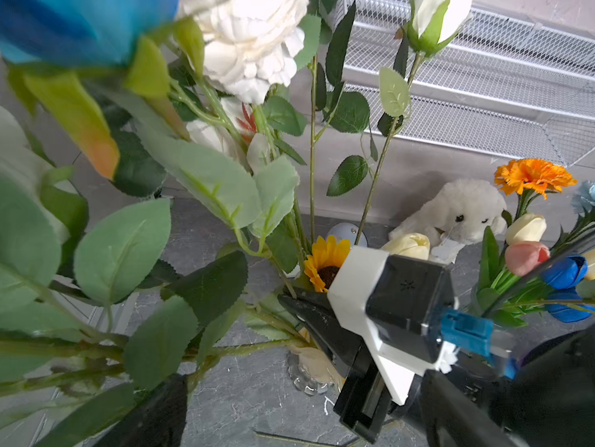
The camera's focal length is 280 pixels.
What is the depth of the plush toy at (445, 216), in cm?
49.4
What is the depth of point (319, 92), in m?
0.232
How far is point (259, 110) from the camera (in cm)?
17.2
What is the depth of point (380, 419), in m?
0.157
